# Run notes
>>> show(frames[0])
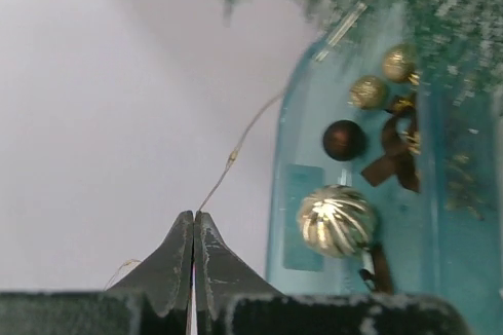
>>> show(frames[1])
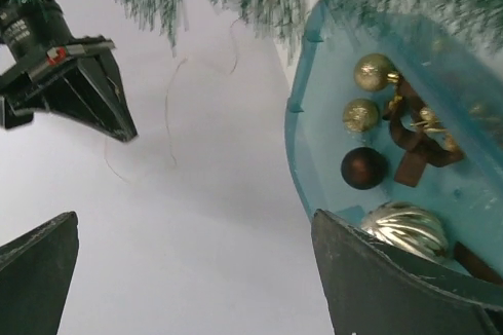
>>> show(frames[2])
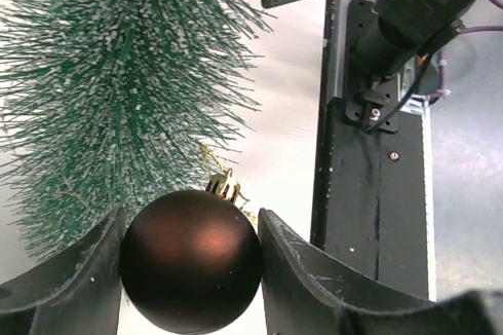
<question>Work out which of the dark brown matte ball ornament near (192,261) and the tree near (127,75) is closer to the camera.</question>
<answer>Pretty sure it's the dark brown matte ball ornament.</answer>
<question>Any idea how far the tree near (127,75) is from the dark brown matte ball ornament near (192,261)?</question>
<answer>It's about 7 cm.</answer>
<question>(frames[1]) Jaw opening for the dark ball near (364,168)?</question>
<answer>The dark ball near (364,168): about 5 cm.</answer>
